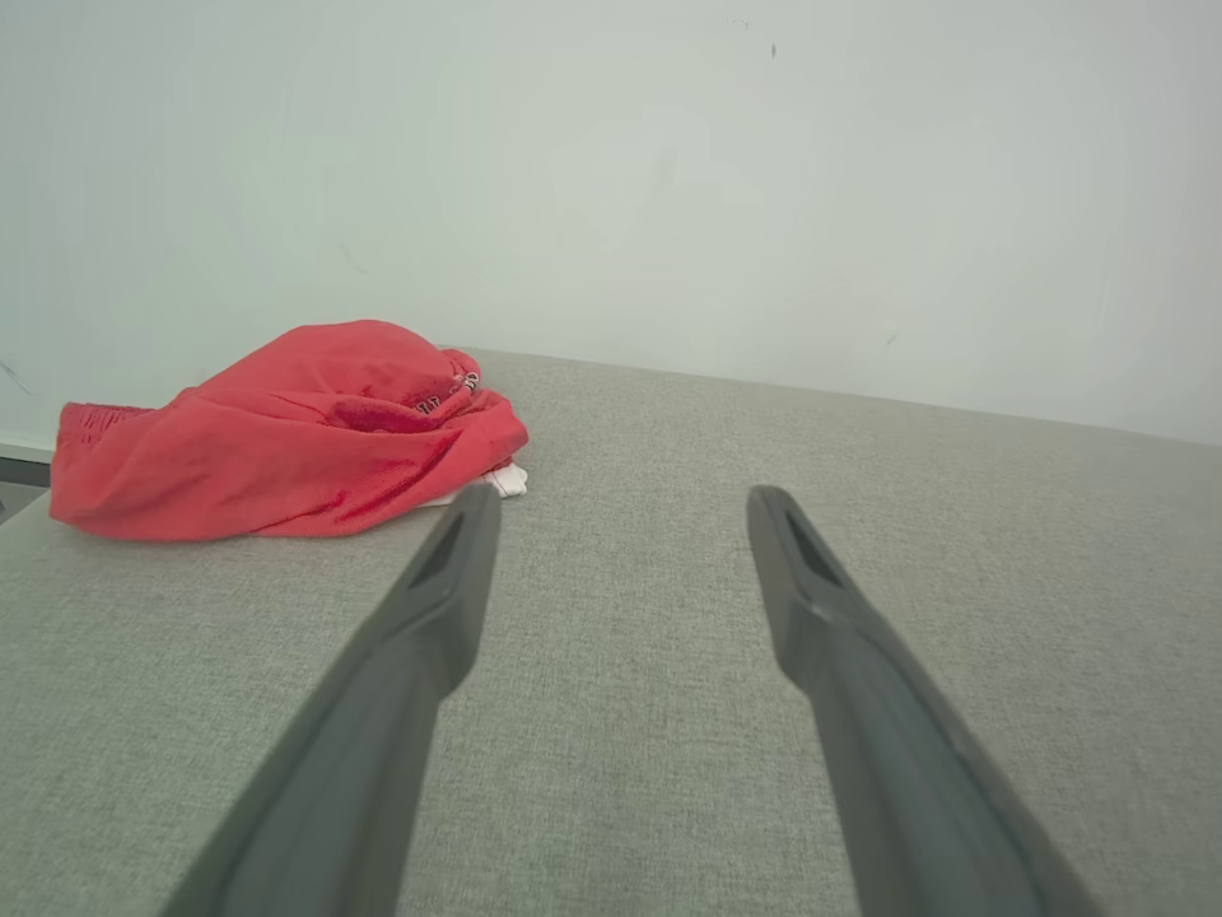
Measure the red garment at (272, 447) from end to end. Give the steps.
Actual size ≈ 21.2 cm
Edge pixels: (58, 519), (478, 379)
Size in the image = √((478 - 58)² + (519 - 379)²) = 443 px
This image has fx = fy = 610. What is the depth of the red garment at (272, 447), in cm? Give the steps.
Depth = focal length · actual size / size in the image = 610 · 21.2 / 443 = 29.2 cm
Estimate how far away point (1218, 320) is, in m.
0.627
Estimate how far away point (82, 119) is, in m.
0.589
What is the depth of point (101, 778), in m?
0.187
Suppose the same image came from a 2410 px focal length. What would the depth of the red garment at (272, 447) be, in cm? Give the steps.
Depth = focal length · actual size / size in the image = 2410 · 21.2 / 443 = 115.3 cm
